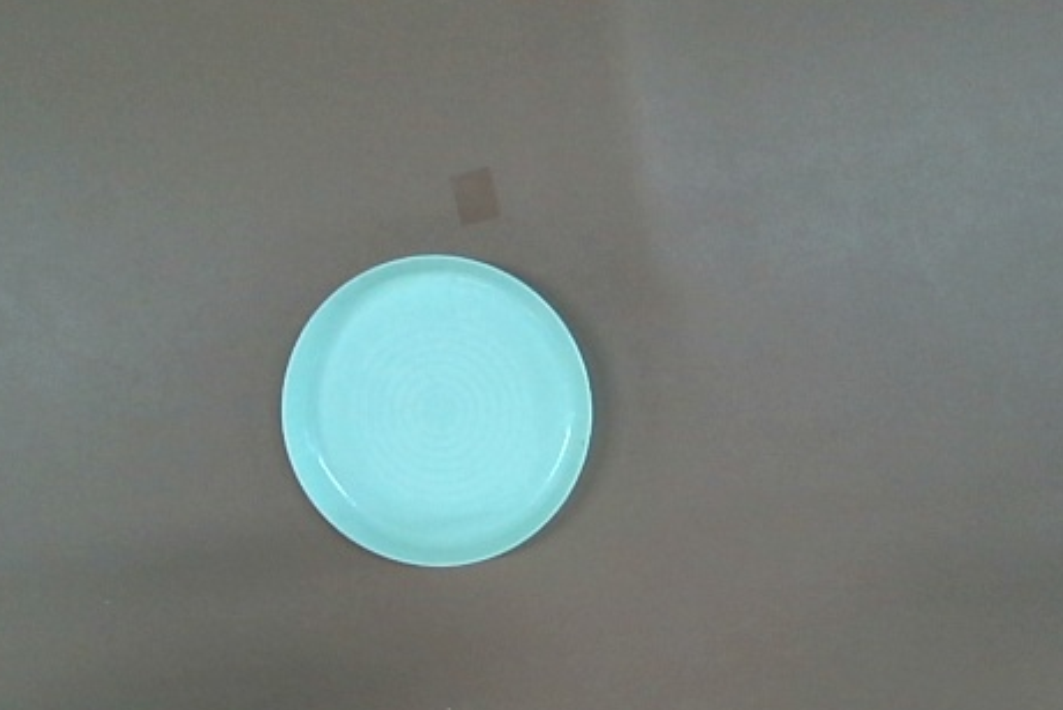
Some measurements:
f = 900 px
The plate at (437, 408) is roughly 18.7 cm across.
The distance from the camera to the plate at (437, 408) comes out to 54.8 cm.
